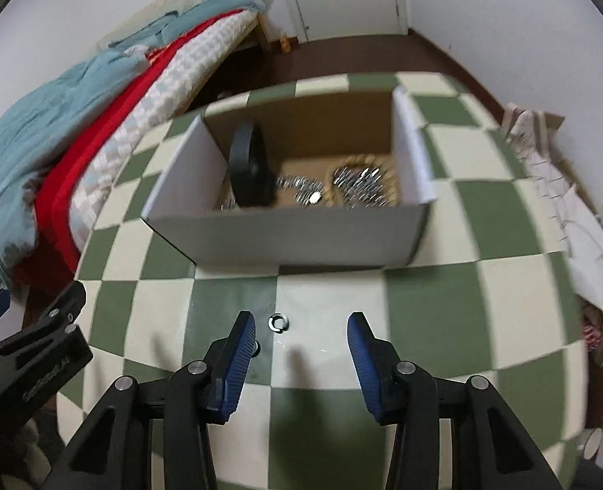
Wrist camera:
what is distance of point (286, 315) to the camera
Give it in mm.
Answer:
173
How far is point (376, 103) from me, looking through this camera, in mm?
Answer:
180
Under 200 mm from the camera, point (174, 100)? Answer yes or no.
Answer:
No.
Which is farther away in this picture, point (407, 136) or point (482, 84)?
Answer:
point (482, 84)
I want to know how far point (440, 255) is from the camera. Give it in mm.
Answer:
167
